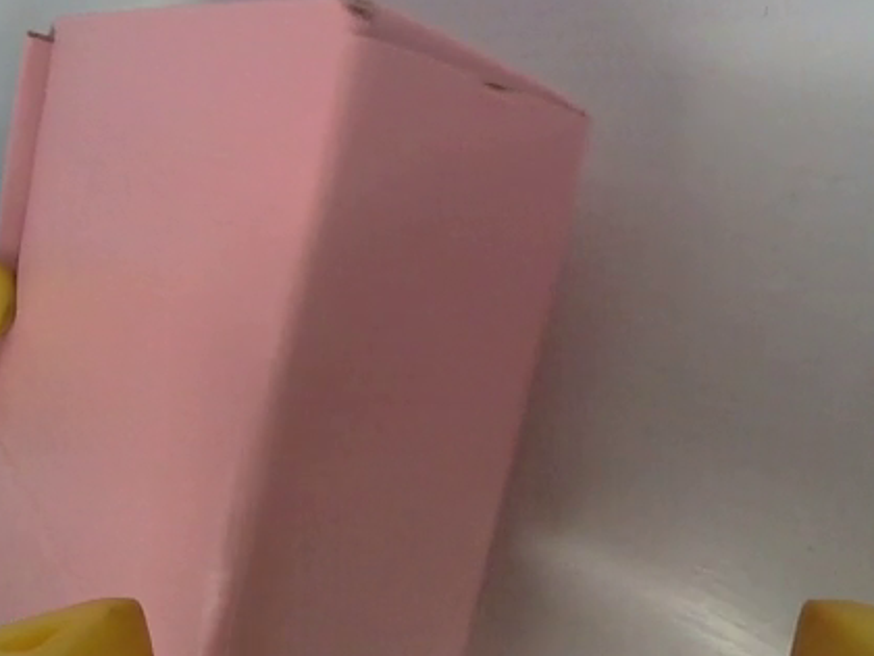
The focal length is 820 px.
<question>Would the gripper have to move left or right to meet the box at (261, 388)?</question>
<answer>left</answer>
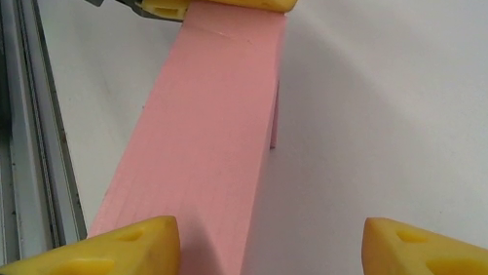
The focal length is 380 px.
<question>Would the gripper have to move left or right to meet the box at (212, 137)?</question>
<answer>left</answer>
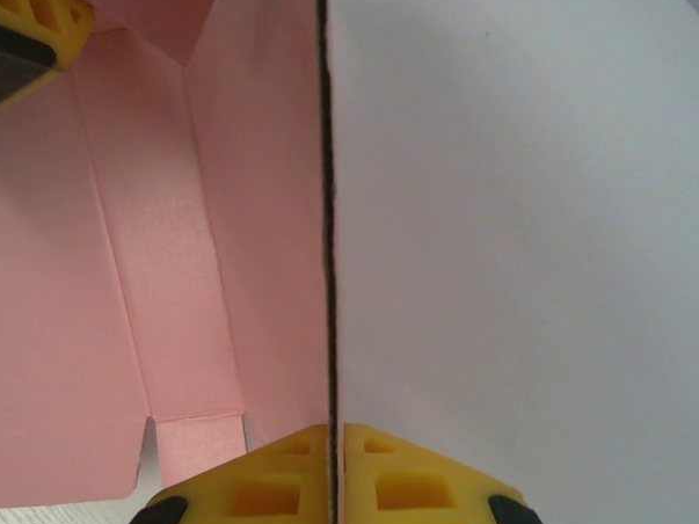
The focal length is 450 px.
<question>Would the gripper have to move left or right to meet the paper box at (132, 284)?</question>
<answer>left</answer>
